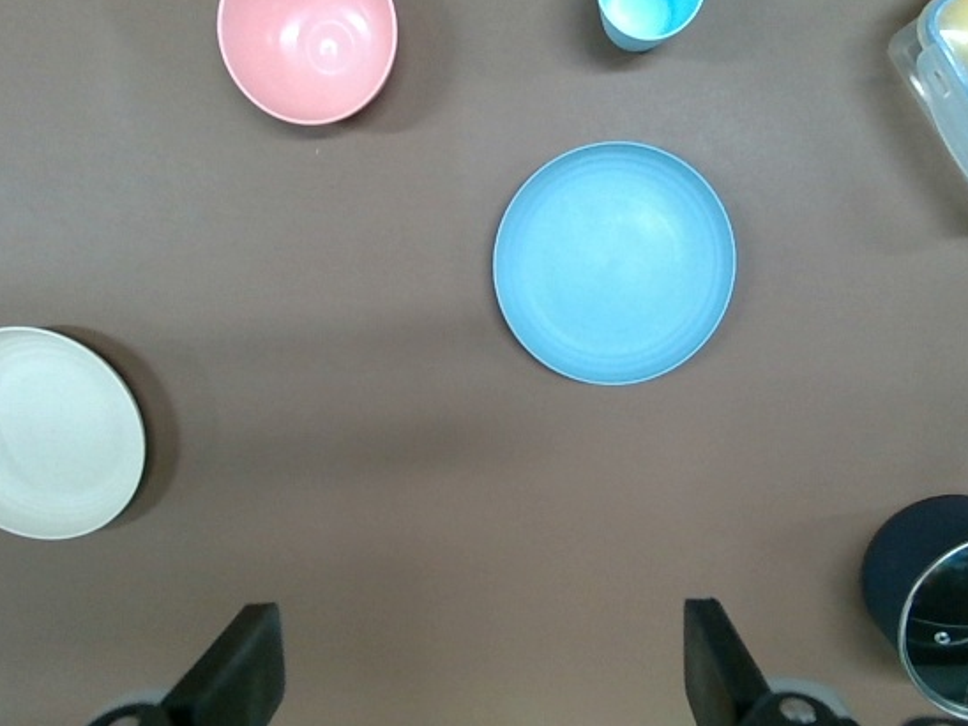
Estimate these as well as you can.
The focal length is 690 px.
Input: What's the range from the camera to the beige plate at pixel [32, 433] (centimetres)?
Output: 61.8
Input: Check whether the light blue plate at pixel [615, 260] measures more than 9 cm from side to side. True or false?
Output: true
Input: I want to know how far the light blue plate at pixel [615, 260] is from the camera. Report lengths in centimetres.
Output: 58.7
